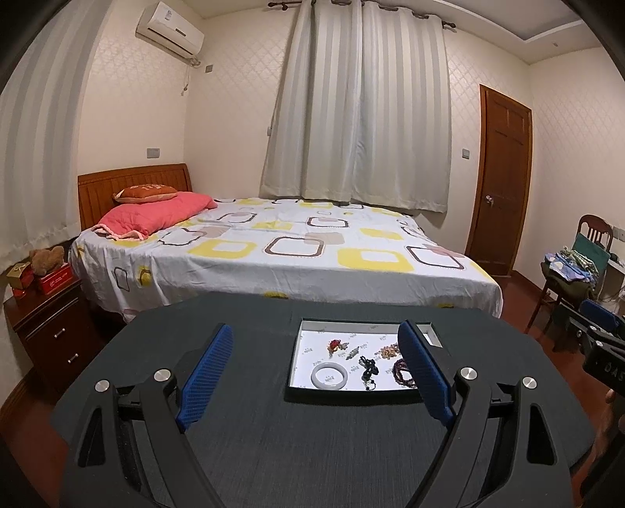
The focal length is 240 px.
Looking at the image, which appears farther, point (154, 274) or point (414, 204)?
point (414, 204)

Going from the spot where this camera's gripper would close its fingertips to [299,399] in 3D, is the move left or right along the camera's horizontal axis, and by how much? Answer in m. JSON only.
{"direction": "left", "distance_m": 0.028}

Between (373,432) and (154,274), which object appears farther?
(154,274)

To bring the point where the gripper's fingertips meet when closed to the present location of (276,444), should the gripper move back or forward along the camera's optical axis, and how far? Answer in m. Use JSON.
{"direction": "forward", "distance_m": 0.151}

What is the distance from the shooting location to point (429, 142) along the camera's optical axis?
1.73m

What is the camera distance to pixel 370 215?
1666 mm

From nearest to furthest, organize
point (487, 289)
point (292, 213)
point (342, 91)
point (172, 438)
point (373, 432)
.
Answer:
point (172, 438), point (373, 432), point (487, 289), point (292, 213), point (342, 91)

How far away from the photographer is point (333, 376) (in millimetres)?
424

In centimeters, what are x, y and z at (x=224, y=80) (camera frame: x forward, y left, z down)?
(168.9, 87.3, -173.4)

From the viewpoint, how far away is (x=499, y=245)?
2.04 m

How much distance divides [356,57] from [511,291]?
266.8 centimetres

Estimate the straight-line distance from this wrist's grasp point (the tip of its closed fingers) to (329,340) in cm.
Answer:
42.2

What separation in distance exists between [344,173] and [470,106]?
1.50 metres

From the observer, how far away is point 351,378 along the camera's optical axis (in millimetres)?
419

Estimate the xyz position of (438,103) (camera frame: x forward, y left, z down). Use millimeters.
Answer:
(1584, -1099, -1411)

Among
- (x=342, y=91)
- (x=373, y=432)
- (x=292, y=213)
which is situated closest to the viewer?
(x=373, y=432)

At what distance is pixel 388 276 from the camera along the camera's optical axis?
72.4cm

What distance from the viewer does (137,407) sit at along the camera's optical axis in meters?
0.06

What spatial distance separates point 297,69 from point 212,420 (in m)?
2.32

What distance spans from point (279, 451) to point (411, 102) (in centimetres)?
230.3

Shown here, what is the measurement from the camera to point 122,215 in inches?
39.84

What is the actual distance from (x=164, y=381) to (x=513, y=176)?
2.87 metres

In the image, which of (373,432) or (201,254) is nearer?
(373,432)

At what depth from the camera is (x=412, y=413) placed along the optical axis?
33.4cm

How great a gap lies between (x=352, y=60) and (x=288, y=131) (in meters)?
0.88

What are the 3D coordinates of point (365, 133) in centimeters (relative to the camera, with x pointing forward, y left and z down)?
(176.5, -41.3, -106.6)

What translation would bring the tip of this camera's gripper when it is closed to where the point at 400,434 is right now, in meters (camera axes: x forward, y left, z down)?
(0.165, -0.138, 0.246)
